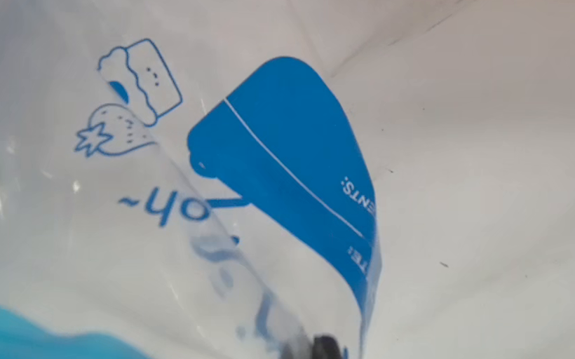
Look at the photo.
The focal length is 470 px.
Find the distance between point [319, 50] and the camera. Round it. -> The distance between the lens and point [319, 50] is 23cm.
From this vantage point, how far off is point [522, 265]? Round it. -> Point [522, 265] has a depth from the camera of 23cm.
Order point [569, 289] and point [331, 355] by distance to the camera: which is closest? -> For point [569, 289] versus point [331, 355], closer to the camera is point [331, 355].
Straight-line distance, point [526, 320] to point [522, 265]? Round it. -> The straight-line distance between point [526, 320] and point [522, 265] is 2cm.
